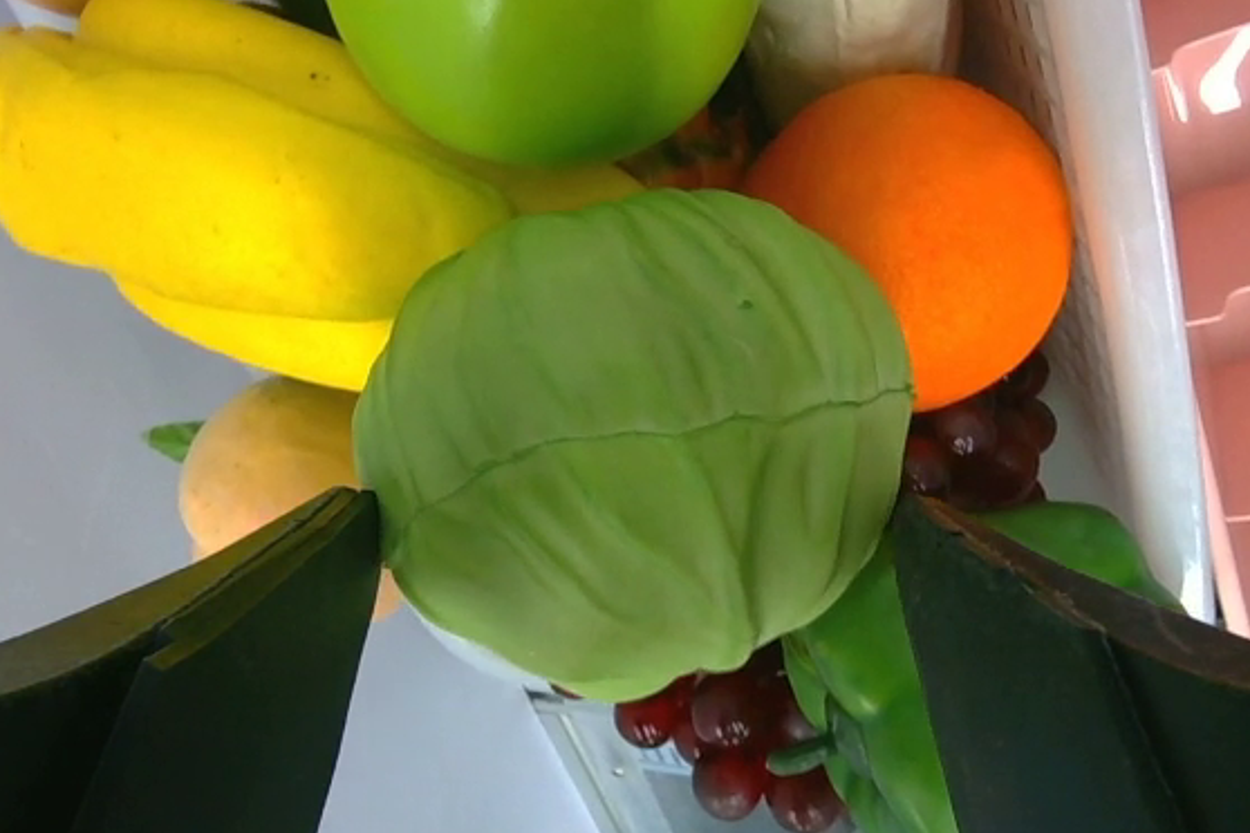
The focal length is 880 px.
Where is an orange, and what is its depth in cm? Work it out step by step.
Position in the image: (910, 166)
Opposite edges: (836, 92), (1036, 345)
Apparent span = √((1036 - 836)² + (345 - 92)²) = 323 px
True span ≈ 6.9 cm
Depth = focal length · true span / apparent span = 880 · 6.9 / 323 = 18.8 cm
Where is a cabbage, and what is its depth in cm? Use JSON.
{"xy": [632, 413], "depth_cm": 12.4}
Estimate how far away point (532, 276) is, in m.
0.134
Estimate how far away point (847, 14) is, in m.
0.184
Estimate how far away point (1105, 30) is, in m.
0.152
